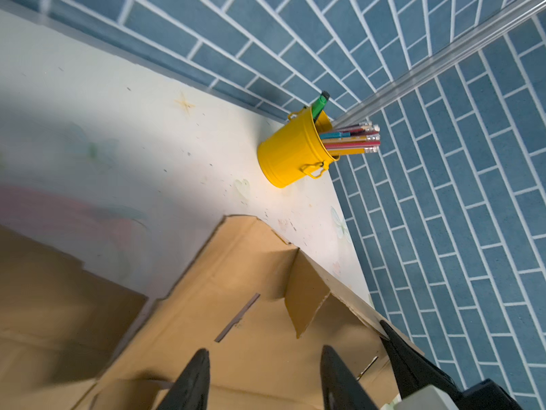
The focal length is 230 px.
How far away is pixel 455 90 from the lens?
23.34 inches

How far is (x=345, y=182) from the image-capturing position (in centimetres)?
74.8

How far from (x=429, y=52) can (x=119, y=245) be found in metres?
0.726

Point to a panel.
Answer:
[306,301]

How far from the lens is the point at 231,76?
0.421 metres

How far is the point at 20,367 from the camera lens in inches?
5.05

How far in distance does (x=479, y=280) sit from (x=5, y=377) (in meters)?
0.789

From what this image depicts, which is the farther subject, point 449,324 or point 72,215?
point 449,324

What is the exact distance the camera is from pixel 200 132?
1.110 ft

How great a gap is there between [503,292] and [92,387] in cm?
76.4

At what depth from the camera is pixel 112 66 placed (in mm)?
267

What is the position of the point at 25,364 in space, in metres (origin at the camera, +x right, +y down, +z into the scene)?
(-0.156, 0.093, 0.130)

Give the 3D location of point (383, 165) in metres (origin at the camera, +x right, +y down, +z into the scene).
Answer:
(0.314, -0.101, 0.683)

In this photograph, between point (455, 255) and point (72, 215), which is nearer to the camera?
point (72, 215)

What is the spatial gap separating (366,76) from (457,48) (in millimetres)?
207

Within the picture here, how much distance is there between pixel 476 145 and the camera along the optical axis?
1.864ft

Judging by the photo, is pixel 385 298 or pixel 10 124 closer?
pixel 10 124

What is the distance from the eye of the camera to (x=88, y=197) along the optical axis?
201 millimetres
